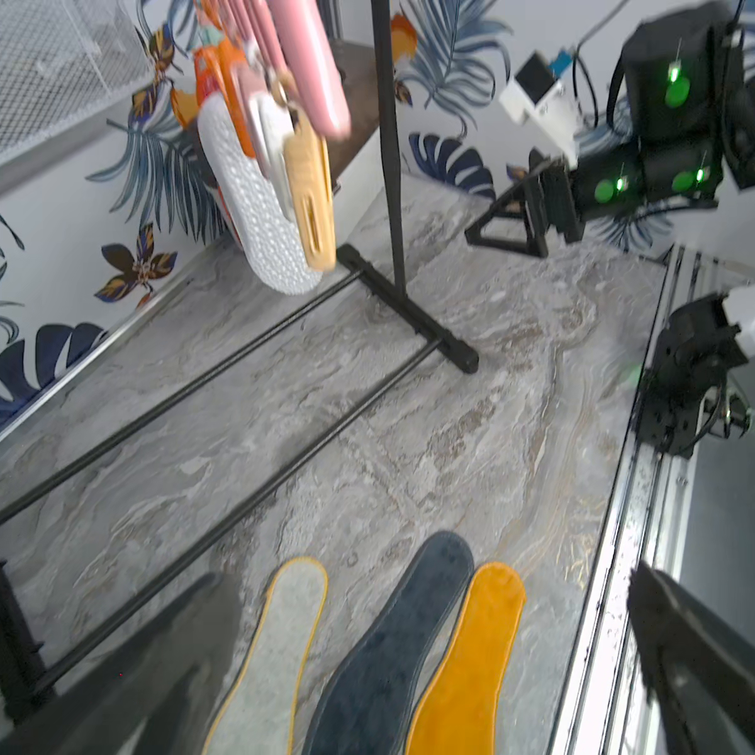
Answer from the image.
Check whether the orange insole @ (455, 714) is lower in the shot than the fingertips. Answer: yes
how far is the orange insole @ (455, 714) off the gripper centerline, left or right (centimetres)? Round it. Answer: 2 cm to the right
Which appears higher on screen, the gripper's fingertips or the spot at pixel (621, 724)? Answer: the gripper's fingertips
